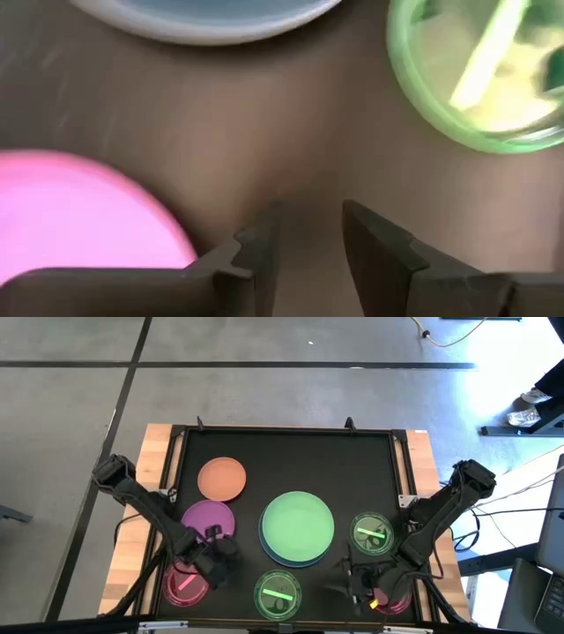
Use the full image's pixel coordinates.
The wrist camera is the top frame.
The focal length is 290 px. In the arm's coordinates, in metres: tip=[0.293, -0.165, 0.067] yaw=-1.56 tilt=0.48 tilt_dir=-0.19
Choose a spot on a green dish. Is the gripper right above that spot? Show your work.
Green dish: at (480, 74)
Going straight down, the gripper lands at: (287, 205)
Error right in the image ≈ 0.144 m
Error up in the image ≈ 0.094 m
Image right, in the arm's axes = (cos(yaw), sin(yaw)) = (cos(-1.56), sin(-1.56)) = (0.011, -1.000)
Image up, in the arm's axes = (-sin(yaw), cos(yaw)) = (1.000, 0.011)
Move = error right · image right + error up · image up = 0.144 · (0.011, -1.000) + 0.094 · (1.000, 0.011) = (0.096, -0.143) m
New position = tip + move = (0.293, -0.165) + (0.096, -0.143) = (0.389, -0.308) m
Distance to move = √(0.096² + (-0.143)²) = 0.172 m
Lined up (within 0.02 m)? 0.172 ≥ 0.02, so no
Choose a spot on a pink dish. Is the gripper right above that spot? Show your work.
Pink dish: at (80, 211)
Going straight down, the gripper lands at: (287, 205)
Error right in the image ≈ -0.125 m
Error up in the image ≈ -0.004 m
Image right, in the arm's axes = (cos(yaw), sin(yaw)) = (cos(-1.56), sin(-1.56)) = (0.011, -1.000)
Image up, in the arm's axes = (-sin(yaw), cos(yaw)) = (1.000, 0.011)
Move = error right · image right + error up · image up = -0.125 · (0.011, -1.000) + (-0.004) · (1.000, 0.011) = (-0.005, 0.125) m
New position = tip + move = (0.293, -0.165) + (-0.005, 0.125) = (0.288, -0.040) m
Distance to move = √((-0.005)² + 0.125²) = 0.125 m
Lined up (within 0.02 m)? 0.125 ≥ 0.02, so no
